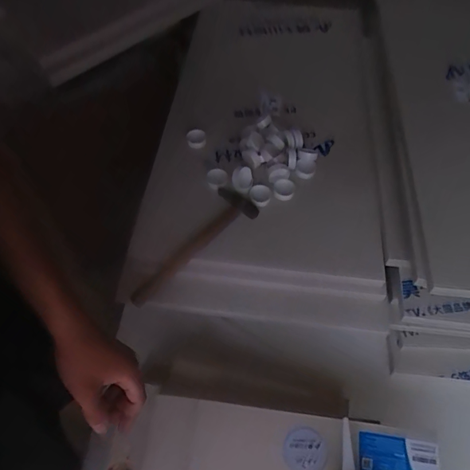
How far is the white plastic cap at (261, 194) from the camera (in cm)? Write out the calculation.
Edge pixels: (259, 184), (259, 207)
Actual span parallel to the image plane ≈ 3.8 cm
Span in the image = 207 − 184 = 23 px
Focal length ≈ 430 px
Distance = focal length × actual span / span in the image = 430 × 3.8 / 23 = 71.0 cm
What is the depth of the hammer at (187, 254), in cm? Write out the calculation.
Edge pixels: (130, 299), (254, 203)
Actual span parallel to the image plane ≈ 23.1 cm
Span in the image = √((254 − 130)² + (299 − 203)²) = 157 px
Distance = focal length × actual span / span in the image = 430 × 23.1 / 157 = 63.3 cm
